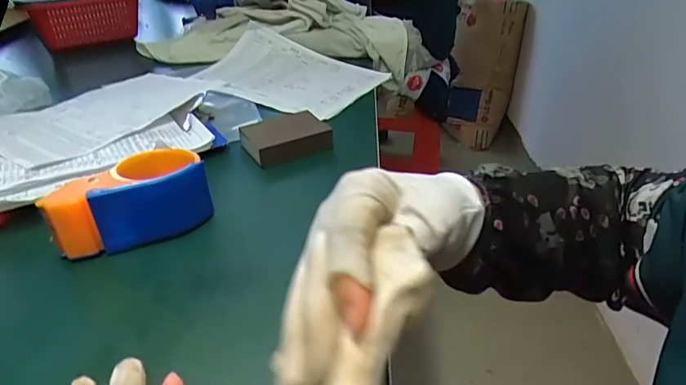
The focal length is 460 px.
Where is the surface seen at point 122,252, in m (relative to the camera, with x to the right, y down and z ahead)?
(-0.197, 0.054, 0.416)

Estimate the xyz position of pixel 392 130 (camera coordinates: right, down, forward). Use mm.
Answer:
(233, -291, 2194)

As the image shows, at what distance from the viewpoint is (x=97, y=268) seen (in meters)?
0.40

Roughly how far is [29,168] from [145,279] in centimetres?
23.3

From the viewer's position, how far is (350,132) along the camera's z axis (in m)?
0.61

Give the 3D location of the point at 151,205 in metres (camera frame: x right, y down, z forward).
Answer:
(-0.169, 0.011, 0.410)

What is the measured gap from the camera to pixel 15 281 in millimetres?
405

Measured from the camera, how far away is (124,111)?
0.64 metres

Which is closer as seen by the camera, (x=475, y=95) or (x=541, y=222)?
(x=541, y=222)

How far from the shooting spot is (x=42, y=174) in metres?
0.49

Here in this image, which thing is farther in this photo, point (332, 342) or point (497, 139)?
point (497, 139)

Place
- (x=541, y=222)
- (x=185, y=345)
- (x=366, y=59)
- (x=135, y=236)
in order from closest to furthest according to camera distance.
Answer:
(x=541, y=222)
(x=185, y=345)
(x=135, y=236)
(x=366, y=59)

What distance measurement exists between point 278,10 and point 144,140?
455 millimetres

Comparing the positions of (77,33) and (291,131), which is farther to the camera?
(77,33)

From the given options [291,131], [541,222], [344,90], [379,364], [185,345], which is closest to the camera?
[379,364]

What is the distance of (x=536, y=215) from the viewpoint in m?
0.28

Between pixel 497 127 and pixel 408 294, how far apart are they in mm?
2435

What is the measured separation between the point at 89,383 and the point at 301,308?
164mm

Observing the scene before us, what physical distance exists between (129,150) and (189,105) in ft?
0.43

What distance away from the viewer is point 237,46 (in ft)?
2.86

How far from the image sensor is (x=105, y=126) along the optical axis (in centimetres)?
60.2

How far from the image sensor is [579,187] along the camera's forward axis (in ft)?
1.01

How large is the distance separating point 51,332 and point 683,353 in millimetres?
400
